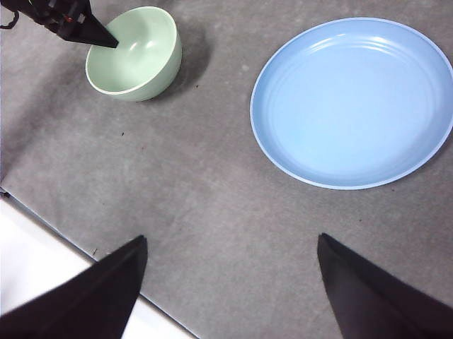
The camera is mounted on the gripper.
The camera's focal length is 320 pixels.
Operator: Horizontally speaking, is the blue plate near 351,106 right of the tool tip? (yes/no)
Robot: yes
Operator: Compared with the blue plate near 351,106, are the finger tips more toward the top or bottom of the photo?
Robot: bottom
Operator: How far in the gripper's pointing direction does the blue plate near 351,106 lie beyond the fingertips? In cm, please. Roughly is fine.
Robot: 24
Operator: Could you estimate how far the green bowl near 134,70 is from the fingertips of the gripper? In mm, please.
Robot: 403
